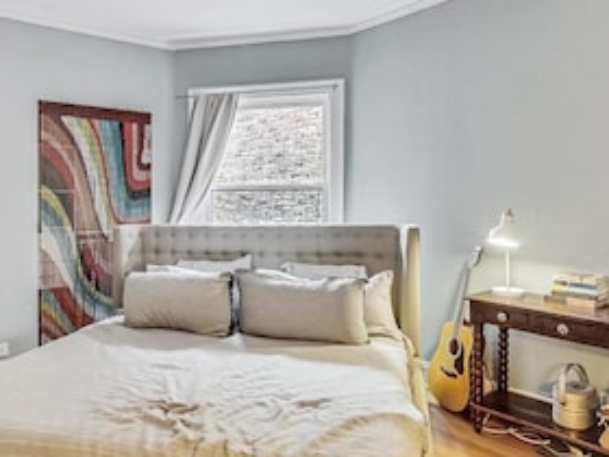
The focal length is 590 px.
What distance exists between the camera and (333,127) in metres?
4.54

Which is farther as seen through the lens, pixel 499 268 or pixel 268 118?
pixel 268 118

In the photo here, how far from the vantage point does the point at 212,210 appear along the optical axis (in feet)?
15.8

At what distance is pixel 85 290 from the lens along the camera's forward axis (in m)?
4.36

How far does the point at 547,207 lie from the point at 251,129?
2290mm

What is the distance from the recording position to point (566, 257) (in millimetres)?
3401

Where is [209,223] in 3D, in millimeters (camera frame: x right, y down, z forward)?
(-789, -40, 4679)

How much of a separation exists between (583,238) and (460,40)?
1457 millimetres

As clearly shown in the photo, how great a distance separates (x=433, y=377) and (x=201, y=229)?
1855mm

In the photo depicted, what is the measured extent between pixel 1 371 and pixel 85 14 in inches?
108

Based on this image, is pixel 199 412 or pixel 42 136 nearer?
pixel 199 412

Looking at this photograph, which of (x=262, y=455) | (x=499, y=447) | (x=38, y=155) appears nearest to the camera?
(x=262, y=455)

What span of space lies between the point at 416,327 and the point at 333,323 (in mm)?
892

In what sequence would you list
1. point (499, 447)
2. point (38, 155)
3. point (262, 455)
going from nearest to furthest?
point (262, 455) → point (499, 447) → point (38, 155)

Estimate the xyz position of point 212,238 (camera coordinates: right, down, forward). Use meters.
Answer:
(-0.69, 0.07, 4.16)

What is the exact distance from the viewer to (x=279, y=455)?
5.80ft

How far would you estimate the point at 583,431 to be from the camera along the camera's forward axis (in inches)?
121

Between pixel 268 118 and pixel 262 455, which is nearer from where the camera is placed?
pixel 262 455

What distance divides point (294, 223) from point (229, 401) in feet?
8.13

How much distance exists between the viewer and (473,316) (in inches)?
136

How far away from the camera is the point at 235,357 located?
2.78 metres

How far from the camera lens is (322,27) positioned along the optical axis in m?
4.51

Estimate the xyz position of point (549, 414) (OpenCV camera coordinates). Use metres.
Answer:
(1.31, 1.02, 3.34)
